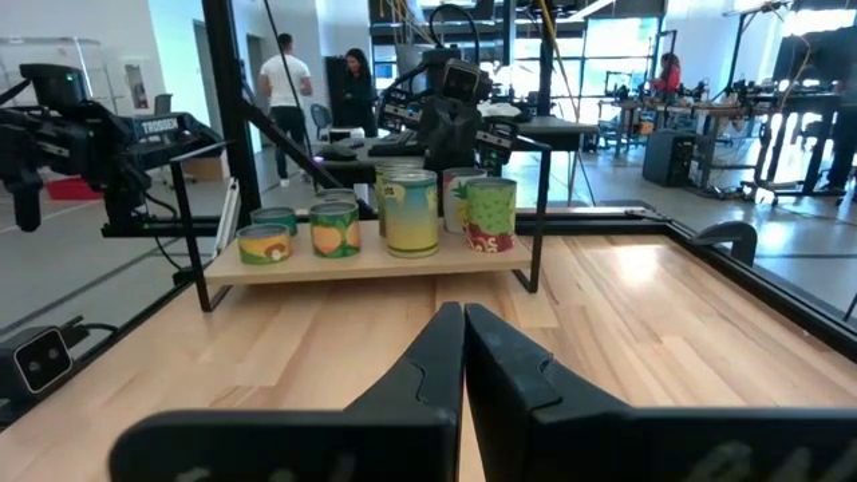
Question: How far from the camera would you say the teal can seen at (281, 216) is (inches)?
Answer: 23.8 in.

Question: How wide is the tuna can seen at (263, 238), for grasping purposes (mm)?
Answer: 60 mm.

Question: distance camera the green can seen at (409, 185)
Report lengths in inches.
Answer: 20.2 in.

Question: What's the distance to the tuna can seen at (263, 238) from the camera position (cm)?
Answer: 53.5 cm.

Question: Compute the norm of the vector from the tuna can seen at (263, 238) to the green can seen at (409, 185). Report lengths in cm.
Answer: 19.2 cm.

